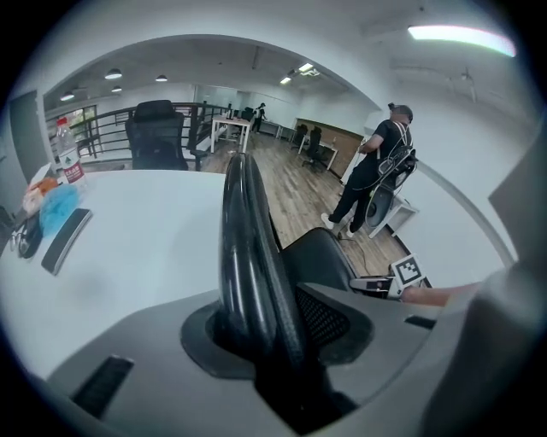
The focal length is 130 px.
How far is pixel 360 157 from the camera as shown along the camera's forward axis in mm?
2713

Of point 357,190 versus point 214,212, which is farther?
point 357,190

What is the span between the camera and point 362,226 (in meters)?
2.023

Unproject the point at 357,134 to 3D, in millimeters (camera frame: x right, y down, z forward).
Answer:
(2244, -2357, 2807)

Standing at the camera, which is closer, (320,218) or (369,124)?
(320,218)

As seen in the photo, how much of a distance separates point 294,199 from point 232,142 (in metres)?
3.205

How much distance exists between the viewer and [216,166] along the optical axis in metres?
2.129

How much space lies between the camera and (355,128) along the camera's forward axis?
2801 mm

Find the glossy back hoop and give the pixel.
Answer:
(244, 230)

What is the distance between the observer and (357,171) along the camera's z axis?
117.8cm

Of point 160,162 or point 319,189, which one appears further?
point 319,189

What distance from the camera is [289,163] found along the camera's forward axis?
3.359m

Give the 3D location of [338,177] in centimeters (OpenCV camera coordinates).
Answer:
(194.8, -133.2, 365.0)

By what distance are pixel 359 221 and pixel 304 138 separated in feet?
13.864

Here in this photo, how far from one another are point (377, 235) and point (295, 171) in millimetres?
2266

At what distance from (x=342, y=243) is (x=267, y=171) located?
1899 millimetres

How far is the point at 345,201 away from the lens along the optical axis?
140.0cm

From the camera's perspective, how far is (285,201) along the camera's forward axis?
1860 mm
